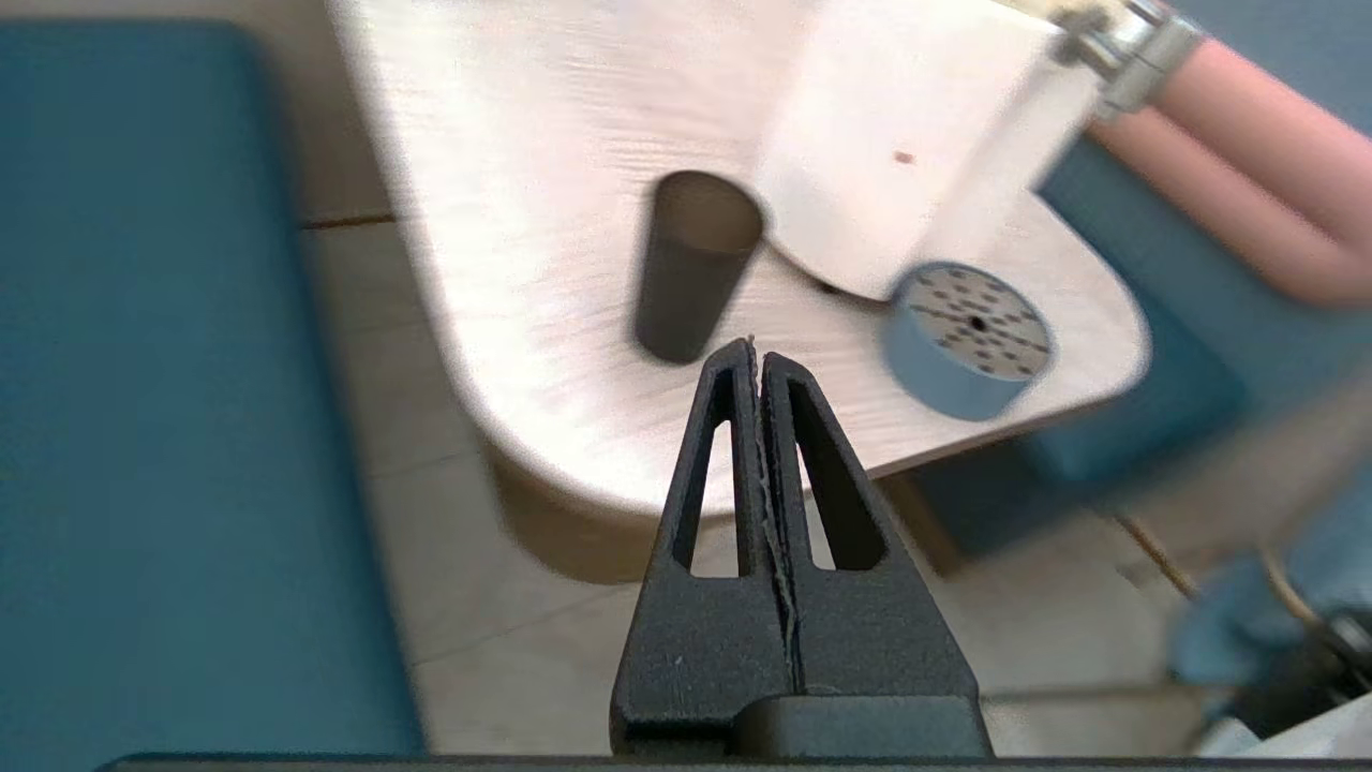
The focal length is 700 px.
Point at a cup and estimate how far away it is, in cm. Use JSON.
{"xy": [691, 268], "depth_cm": 42.4}
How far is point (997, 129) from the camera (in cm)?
46.1
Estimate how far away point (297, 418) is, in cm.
72.5
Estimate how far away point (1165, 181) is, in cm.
125.3
